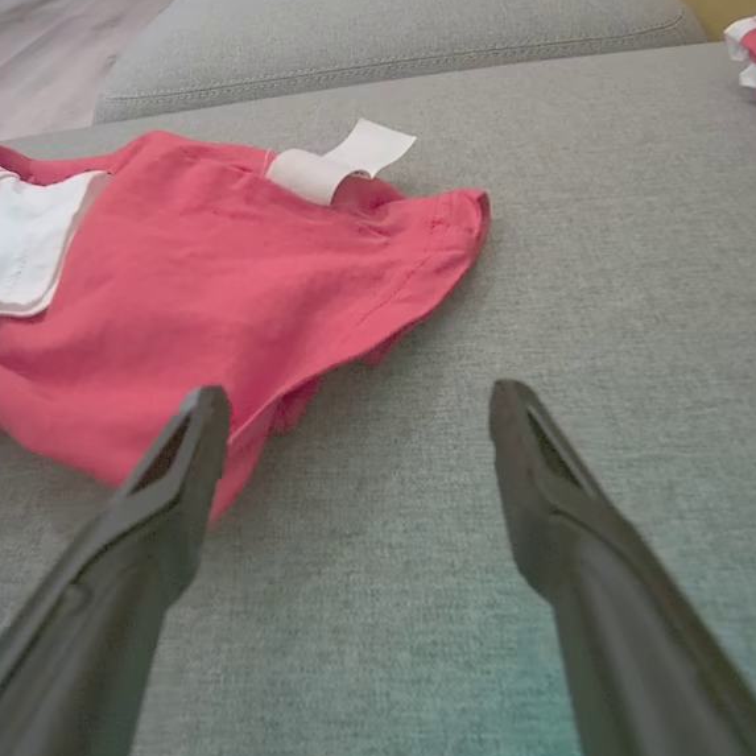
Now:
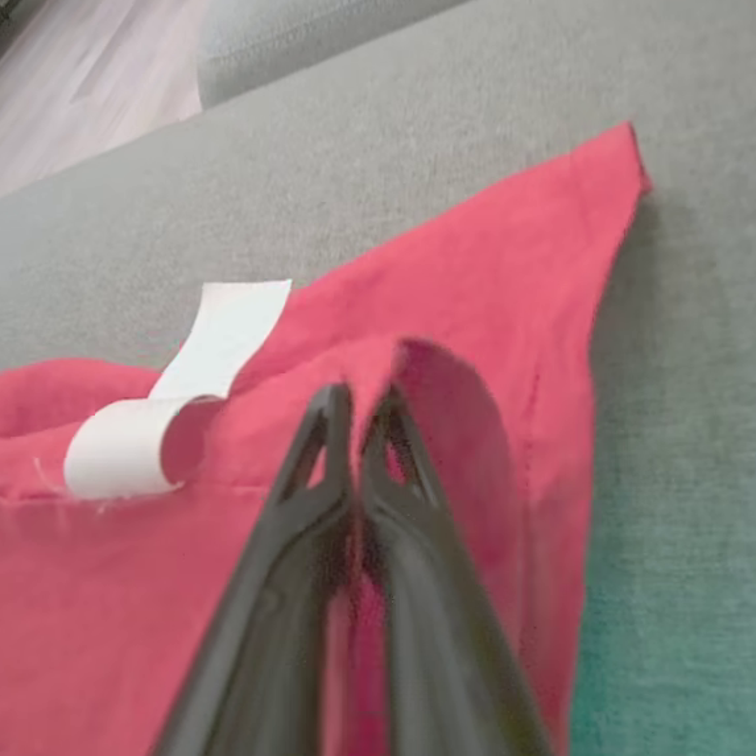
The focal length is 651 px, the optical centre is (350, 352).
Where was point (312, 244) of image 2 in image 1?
hidden
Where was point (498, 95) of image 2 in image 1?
[439, 117]
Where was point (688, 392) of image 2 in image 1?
[628, 283]
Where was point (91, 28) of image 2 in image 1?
out of view
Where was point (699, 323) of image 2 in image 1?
[628, 246]
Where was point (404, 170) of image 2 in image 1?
hidden
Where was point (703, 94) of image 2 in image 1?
[603, 130]
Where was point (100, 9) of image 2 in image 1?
out of view
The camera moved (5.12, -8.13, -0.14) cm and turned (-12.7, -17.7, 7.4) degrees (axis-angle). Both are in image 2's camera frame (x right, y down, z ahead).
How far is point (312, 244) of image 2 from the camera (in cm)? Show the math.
Same point in image 1: hidden, so can't triangulate
Depth by eye ≈ 23.8 cm
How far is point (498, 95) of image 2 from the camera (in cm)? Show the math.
Same point in image 1: (439, 117)
Lens distortion: small
Corrected for the turn = (439, 117) rotated by (12.7, 17.7, -7.4) degrees = (636, -125)
Shift in y = -125 - 95 = -220 px
Pixels from centre = -125 - 352 = -477 px
Depth = (focal length * move down - pixels from centre * move ahead) / shift = (651 * (-8.13) - (-477) * (-0.14)) / (-220) = (-5292.63 - 66.78) / (-220) = -5359.41 / (-220) = 24.4 cm
